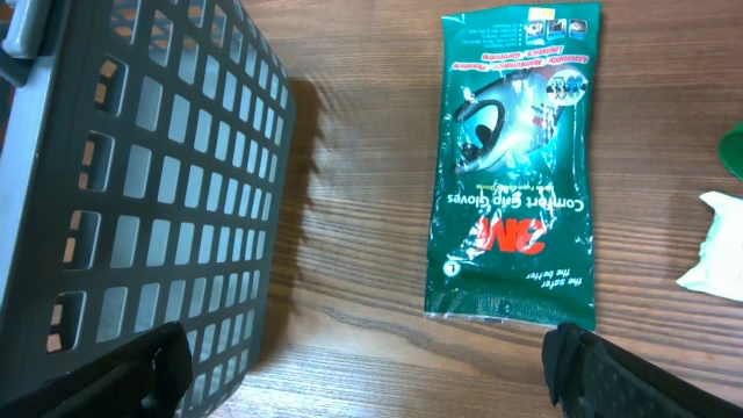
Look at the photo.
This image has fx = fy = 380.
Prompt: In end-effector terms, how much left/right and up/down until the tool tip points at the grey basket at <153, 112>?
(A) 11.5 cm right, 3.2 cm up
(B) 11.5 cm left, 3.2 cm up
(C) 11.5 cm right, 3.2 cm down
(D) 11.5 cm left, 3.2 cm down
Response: (B) 11.5 cm left, 3.2 cm up

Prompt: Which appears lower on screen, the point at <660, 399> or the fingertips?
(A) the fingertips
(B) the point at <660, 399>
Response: (B) the point at <660, 399>

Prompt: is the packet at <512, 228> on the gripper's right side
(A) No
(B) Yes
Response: (B) Yes

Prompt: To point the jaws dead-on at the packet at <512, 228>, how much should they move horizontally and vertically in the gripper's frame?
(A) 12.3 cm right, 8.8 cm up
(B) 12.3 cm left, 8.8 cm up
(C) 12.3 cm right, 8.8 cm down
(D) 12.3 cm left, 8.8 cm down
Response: (C) 12.3 cm right, 8.8 cm down

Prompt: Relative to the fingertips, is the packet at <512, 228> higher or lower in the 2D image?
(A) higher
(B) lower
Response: (A) higher

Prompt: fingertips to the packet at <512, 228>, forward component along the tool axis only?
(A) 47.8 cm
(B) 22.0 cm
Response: (B) 22.0 cm

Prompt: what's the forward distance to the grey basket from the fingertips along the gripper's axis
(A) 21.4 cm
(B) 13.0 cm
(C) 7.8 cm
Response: (B) 13.0 cm

